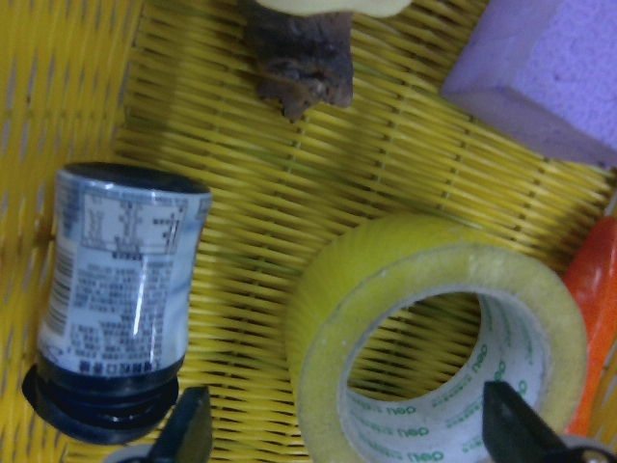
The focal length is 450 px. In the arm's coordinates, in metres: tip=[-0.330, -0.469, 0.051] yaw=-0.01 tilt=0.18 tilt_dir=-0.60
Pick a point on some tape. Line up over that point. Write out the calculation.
Tape: pixel (392, 262)
Going straight down, the gripper lands at: (343, 392)
Gap right in the picture: about 0.017 m
Gap up in the picture: about 0.048 m
Picture right, in the arm's axes = (cos(yaw), sin(yaw)) = (cos(-0.01), sin(-0.01)) = (1.000, -0.010)
Picture up, in the arm's axes = (-sin(yaw), cos(yaw)) = (0.010, 1.000)
Move = gap right * picture right + gap up * picture up = 0.017 * (1.000, -0.010) + 0.048 * (0.010, 1.000) = (0.017, 0.048) m
New position = tip + move = (-0.330, -0.469) + (0.017, 0.048) = (-0.313, -0.421) m
Length of the move = sqrt(0.017^2 + 0.048^2) = 0.051 m
Already lined up (within 0.02 m)? 0.051 >= 0.02, so no
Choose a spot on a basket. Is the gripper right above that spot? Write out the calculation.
Basket: pixel (147, 82)
Going straight down, the gripper lands at: (343, 392)
Gap right in the picture: about -0.065 m
Gap up in the picture: about 0.111 m
Picture right, in the arm's axes = (cos(yaw), sin(yaw)) = (cos(-0.01), sin(-0.01)) = (1.000, -0.010)
Picture up, in the arm's axes = (-sin(yaw), cos(yaw)) = (0.010, 1.000)
Move = gap right * picture right + gap up * picture up = -0.065 * (1.000, -0.010) + 0.111 * (0.010, 1.000) = (-0.064, 0.112) m
New position = tip + move = (-0.330, -0.469) + (-0.064, 0.112) = (-0.394, -0.357) m
Length of the move = sqrt((-0.064)^2 + 0.112^2) = 0.129 m
Lined up (within 0.02 m)? 0.129 >= 0.02, so no
